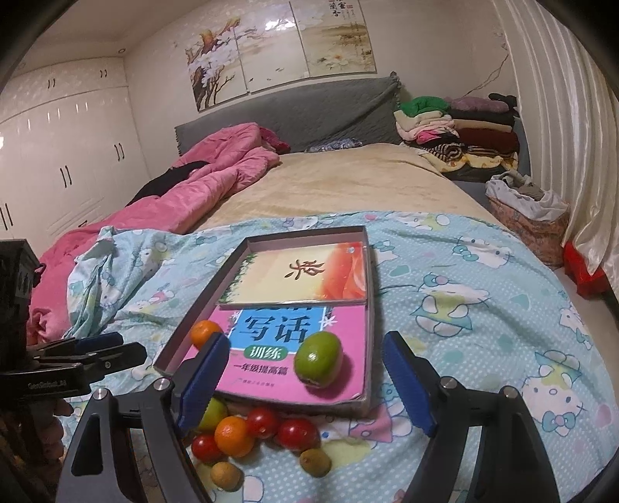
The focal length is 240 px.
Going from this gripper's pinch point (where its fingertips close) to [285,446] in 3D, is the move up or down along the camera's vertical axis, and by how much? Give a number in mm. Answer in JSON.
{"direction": "down", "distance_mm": 105}

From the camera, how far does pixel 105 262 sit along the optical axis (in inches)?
15.45

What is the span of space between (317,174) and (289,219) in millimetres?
515

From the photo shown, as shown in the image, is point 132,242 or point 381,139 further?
point 381,139

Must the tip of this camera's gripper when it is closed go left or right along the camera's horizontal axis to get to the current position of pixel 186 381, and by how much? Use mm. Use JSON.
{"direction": "left", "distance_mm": 46}

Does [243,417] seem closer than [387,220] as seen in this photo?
Yes

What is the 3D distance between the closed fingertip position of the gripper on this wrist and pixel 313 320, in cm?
14.6

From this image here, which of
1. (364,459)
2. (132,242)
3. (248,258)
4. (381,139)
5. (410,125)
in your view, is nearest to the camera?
(364,459)

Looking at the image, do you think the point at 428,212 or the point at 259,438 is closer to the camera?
the point at 259,438

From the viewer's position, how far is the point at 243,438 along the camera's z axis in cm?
15.5

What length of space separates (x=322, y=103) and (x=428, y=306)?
1.990 meters

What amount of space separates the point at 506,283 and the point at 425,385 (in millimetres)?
282

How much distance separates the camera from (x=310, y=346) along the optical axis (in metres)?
0.193

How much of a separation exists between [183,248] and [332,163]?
2.840 ft

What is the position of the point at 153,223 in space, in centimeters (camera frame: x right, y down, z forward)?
(-43.3, -13.3, 55.7)

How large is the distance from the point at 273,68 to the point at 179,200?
1.892 metres

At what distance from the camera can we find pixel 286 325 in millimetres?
276

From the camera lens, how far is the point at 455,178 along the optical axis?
1.184 meters

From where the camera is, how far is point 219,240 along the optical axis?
517 mm

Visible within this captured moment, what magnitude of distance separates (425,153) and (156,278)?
5.014ft

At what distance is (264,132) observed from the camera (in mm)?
1691

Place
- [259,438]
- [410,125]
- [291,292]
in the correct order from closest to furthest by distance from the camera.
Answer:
[259,438] → [291,292] → [410,125]

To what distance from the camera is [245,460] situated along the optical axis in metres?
0.157

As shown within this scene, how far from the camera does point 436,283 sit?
10.48 inches

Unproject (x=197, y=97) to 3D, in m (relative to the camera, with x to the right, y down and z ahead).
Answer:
(-1.130, -1.796, 1.778)

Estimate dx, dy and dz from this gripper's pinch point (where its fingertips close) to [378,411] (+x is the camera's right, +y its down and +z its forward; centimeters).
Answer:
(5.9, 8.0, 3.8)

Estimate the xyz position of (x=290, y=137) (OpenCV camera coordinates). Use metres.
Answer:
(-0.143, -1.140, 1.805)
